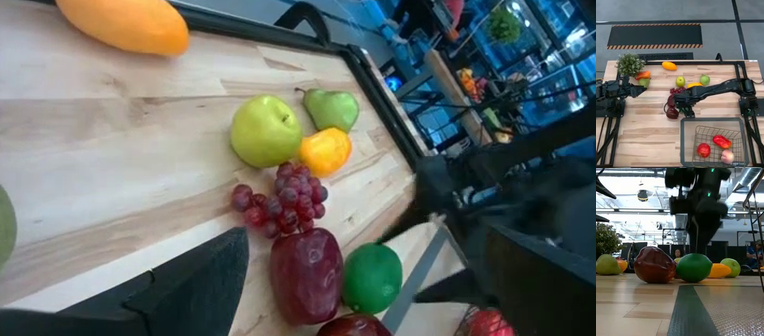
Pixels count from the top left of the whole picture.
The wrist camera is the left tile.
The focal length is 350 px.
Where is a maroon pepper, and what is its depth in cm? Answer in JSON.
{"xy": [307, 275], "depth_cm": 29.8}
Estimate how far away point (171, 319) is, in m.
0.07
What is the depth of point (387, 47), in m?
4.09
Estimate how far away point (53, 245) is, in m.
0.22
